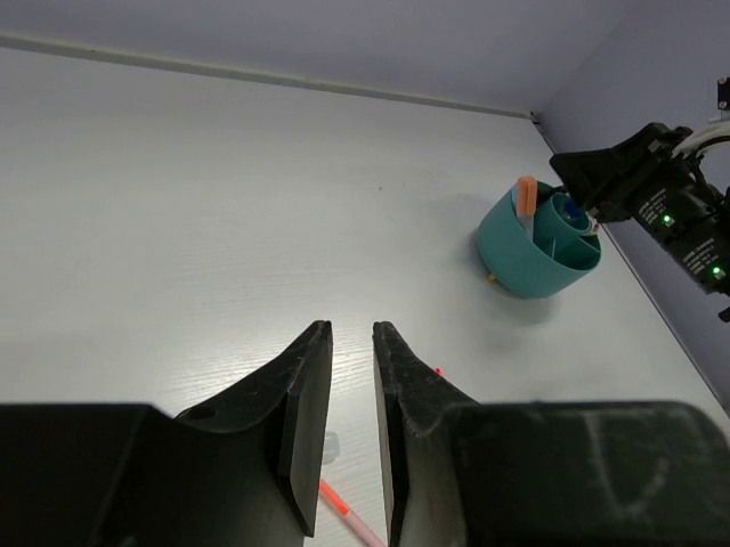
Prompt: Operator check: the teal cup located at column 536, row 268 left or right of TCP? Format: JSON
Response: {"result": "right"}

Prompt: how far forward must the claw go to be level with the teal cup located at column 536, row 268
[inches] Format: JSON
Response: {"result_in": 10.6}

